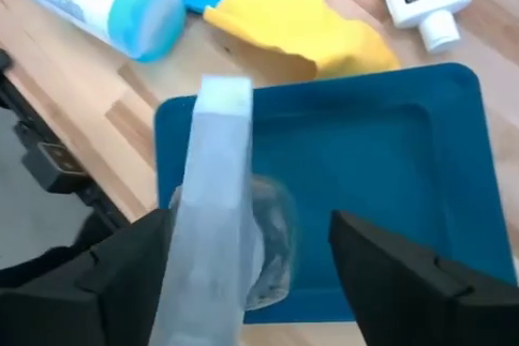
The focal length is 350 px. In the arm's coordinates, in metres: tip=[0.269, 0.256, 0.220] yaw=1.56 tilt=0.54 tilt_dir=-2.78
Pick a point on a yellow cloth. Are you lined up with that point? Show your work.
Yellow cloth: pixel (272, 11)
Spot straight below the gripper: (282, 217)
Error right in the image ≈ -0.003 m
Error up in the image ≈ 0.199 m
Image right, in the arm's axes = (cos(yaw), sin(yaw)) = (cos(1.56), sin(1.56)) = (0.011, 1.000)
Image up, in the arm's axes = (-sin(yaw), cos(yaw)) = (-1.000, 0.011)
Move = error right × image right + error up × image up = -0.003 × (0.011, 1.000) + 0.199 × (-1.000, 0.011) = (-0.199, -0.001) m
New position = tip + move = (0.269, 0.256) + (-0.199, -0.001) = (0.070, 0.255) m
Distance to move = √((-0.199)² + (-0.001)²) = 0.199 m
Lined up (within 0.02 m)? 0.199 ≥ 0.02, so no
